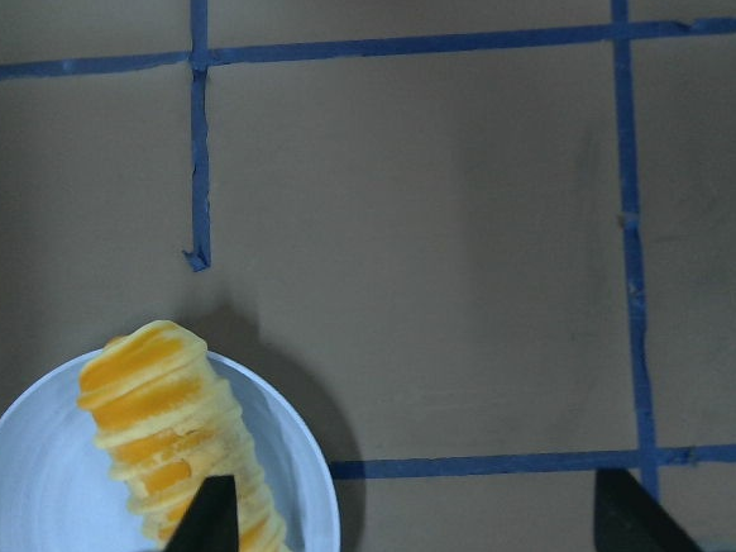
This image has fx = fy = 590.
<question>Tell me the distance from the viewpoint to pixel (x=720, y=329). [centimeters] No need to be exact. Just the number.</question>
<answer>32</answer>
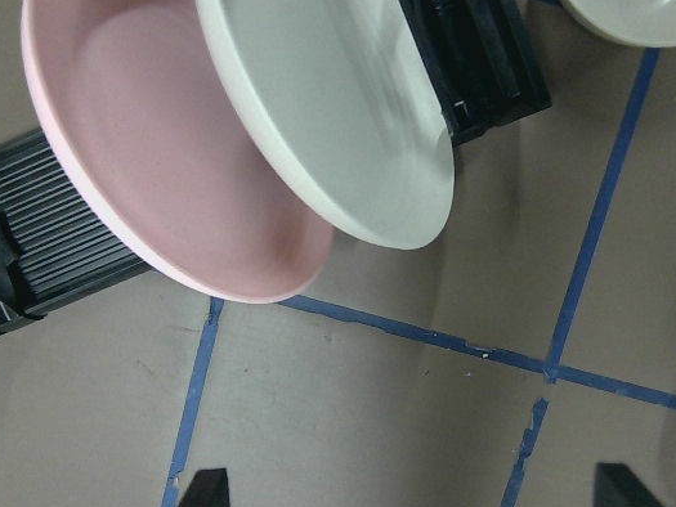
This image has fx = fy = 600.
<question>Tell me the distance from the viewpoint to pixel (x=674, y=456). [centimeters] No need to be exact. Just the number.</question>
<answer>42</answer>
